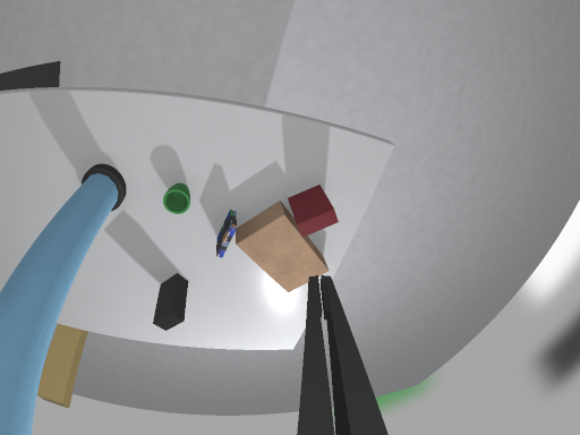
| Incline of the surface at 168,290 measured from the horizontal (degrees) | 90 |
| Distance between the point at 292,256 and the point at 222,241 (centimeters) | 14.1 |
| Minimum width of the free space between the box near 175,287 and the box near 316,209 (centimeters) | 29.3 |
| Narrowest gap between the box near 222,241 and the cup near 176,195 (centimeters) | 7.4 |
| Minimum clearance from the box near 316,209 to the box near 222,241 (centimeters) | 9.8 |
